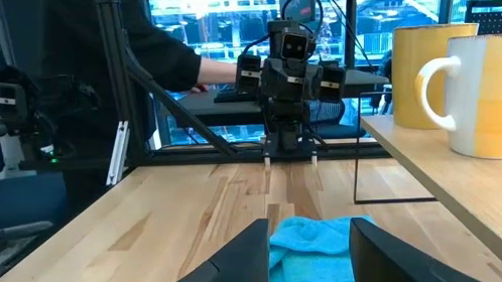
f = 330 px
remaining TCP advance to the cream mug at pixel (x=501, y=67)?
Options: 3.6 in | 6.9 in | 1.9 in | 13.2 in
6.9 in
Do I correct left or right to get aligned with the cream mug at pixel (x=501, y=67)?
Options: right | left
right
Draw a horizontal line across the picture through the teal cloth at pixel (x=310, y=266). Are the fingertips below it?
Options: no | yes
no
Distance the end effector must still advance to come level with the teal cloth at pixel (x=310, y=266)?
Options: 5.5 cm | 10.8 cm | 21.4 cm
21.4 cm
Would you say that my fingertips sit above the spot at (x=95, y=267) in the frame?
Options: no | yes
yes
